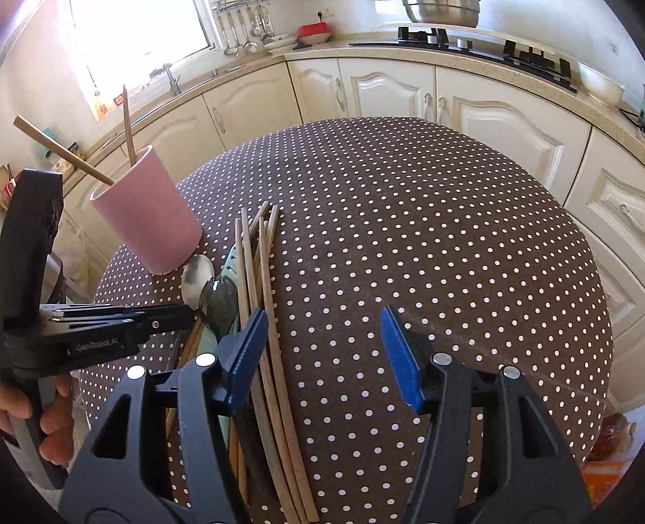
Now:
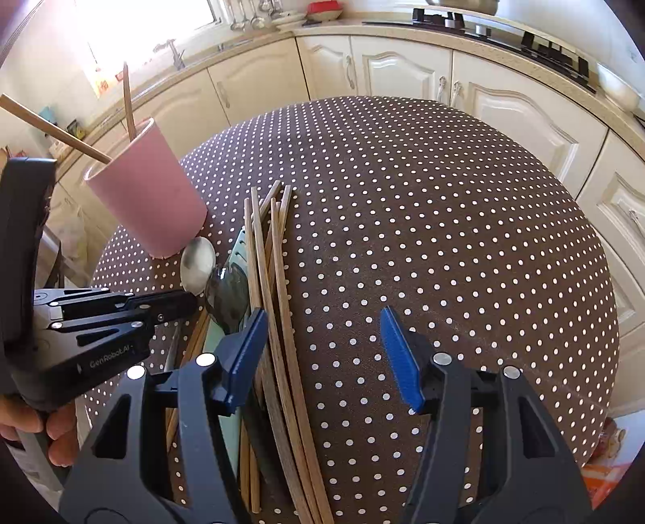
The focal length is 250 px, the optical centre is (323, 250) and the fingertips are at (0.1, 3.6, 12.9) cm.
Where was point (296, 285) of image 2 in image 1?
[282, 295]
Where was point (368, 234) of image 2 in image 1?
[348, 246]
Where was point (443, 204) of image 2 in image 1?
[419, 215]
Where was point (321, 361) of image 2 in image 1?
[303, 362]
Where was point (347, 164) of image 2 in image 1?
[330, 183]
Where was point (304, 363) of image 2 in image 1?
[288, 364]
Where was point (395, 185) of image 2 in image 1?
[374, 200]
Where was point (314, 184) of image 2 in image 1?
[299, 203]
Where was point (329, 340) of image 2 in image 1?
[311, 342]
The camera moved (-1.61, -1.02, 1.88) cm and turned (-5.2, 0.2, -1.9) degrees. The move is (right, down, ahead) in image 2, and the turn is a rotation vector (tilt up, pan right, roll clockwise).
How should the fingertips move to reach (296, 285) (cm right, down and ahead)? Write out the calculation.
Same point in image 1: (282, 295)
Lens distortion: too large to triangulate
Depth ≈ 19.5 cm
Right of the camera = (x - centre x) * depth / focal length = (296 - 323) * 19.5 / 250 = -2.1 cm
Down from the camera = (y - centre y) * depth / focal length = (285 - 250) * 19.5 / 250 = 2.7 cm
From the fingertips = (right, down, depth) - fingertips = (-2.1, 2.7, 19.5) - (0.1, 3.6, 12.9) = (-2.2, -0.9, 6.6) cm
Between the fingers? no
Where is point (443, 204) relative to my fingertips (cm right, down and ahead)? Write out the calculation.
Same point in image 1: (419, 215)
Lens distortion: too large to triangulate
Depth ≈ 21.1 cm
Right of the camera ≈ 11.2 cm
Down from the camera ≈ -4.3 cm
From the fingertips = (right, down, depth) - fingertips = (11.2, -4.3, 21.1) - (0.1, 3.6, 12.9) = (11.1, -7.9, 8.2) cm
Between the fingers? no
